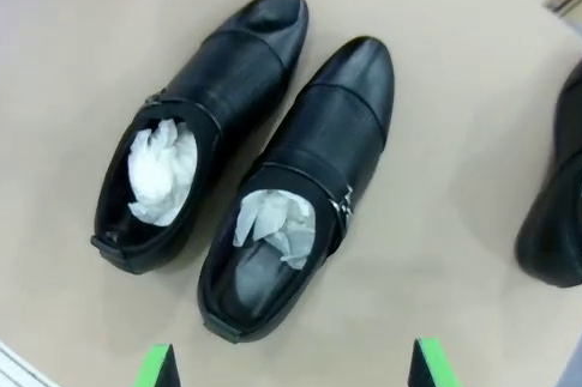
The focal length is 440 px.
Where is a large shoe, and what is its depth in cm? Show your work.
Location: (231, 85)
Opposite edges: (154, 94), (236, 149)
Size in pixels = sqrt((236 - 154)^2 + (149 - 94)^2) = 99 px
Physical size: about 7.3 cm
Depth = focal length * physical size / size in pixels = 440 * 7.3 / 99 = 32.4 cm
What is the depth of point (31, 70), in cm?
37.5
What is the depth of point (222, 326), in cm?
28.2
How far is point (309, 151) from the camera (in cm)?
29.8
